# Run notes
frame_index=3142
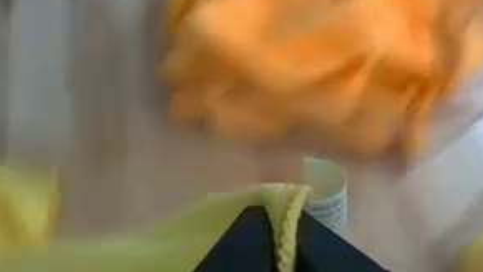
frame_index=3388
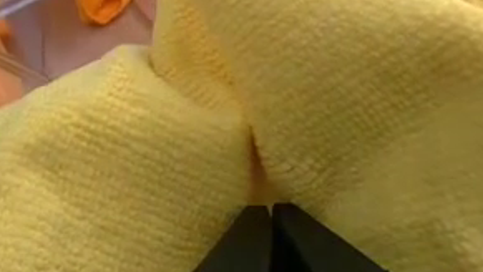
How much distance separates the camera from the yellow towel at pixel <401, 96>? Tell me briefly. Around 99 mm.
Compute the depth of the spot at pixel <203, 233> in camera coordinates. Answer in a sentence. It's 108 mm away.
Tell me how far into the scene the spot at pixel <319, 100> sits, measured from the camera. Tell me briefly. Estimated at 103 mm.
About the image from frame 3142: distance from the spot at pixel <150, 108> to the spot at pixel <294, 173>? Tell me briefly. About 124 mm, straight-line.
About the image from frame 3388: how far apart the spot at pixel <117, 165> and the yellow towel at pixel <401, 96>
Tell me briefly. 56 mm or so.
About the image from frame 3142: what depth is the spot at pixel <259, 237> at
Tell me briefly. Close to 89 mm.
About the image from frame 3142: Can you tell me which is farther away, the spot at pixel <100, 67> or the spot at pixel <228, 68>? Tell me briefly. Farther: the spot at pixel <100, 67>
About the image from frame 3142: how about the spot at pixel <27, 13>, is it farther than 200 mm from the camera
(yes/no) Yes
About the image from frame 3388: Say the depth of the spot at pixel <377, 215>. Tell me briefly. 101 mm, roughly.
